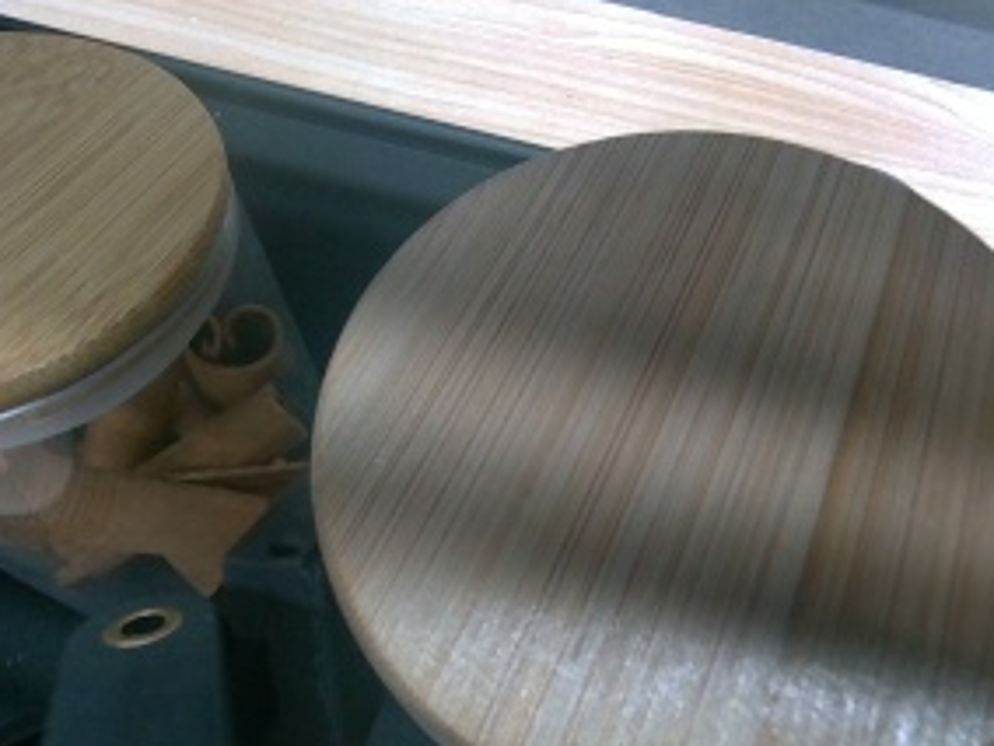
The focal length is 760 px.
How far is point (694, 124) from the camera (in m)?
0.266
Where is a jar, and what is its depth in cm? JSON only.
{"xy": [92, 373], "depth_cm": 8.9}
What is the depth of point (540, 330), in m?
0.064
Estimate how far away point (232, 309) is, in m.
0.121
